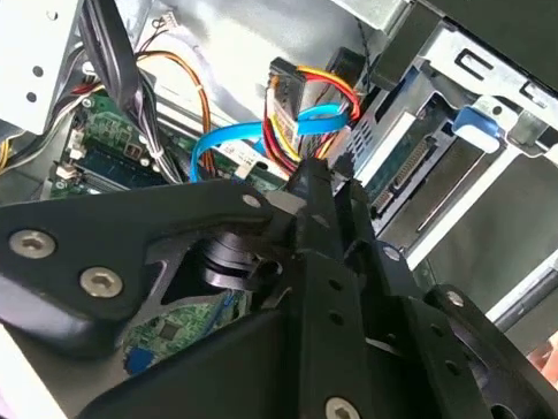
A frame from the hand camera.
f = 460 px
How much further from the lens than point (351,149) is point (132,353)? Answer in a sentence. My estimate is 0.221 m.
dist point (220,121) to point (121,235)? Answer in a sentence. They're about 0.256 m apart.
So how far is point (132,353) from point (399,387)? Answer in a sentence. I get 0.406 m.
